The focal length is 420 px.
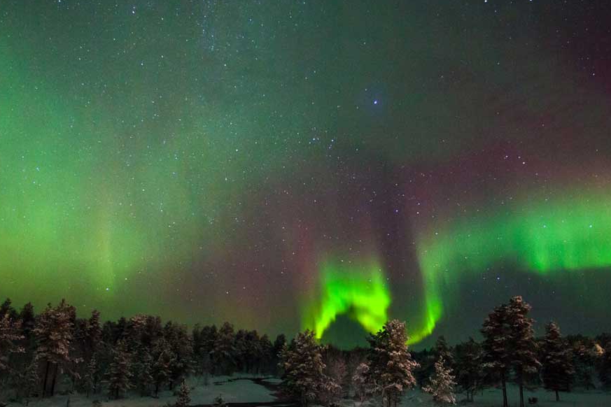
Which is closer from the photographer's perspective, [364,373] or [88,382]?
[364,373]

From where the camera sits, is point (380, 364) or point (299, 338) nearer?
point (380, 364)

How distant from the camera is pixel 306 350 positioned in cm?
5455

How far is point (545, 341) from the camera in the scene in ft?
219

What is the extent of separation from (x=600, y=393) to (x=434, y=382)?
4761cm

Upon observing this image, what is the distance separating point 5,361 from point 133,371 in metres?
25.7

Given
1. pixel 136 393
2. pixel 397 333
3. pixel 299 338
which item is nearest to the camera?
pixel 397 333

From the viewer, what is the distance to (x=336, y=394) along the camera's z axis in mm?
78532

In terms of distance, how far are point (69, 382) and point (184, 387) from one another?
49.4 meters

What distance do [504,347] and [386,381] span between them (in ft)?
73.3

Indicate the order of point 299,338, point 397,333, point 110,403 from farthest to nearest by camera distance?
point 110,403
point 299,338
point 397,333

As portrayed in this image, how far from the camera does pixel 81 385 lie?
74374 mm

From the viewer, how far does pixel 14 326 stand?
62.0 m

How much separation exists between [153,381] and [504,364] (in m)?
61.5

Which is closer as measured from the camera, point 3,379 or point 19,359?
point 3,379

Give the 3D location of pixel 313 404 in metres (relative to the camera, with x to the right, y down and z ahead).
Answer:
(1.40, 33.33, 68.65)

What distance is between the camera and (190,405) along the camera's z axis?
62.3 meters

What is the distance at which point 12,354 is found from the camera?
70363mm

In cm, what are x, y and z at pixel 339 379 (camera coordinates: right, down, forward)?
(639, 3280, 7722)

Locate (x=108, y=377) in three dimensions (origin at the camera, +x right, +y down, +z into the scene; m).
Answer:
(-36.48, 32.36, 76.75)

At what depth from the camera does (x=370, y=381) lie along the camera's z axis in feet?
199

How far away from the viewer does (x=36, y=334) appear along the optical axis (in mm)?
64989

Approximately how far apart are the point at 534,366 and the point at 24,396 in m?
71.0
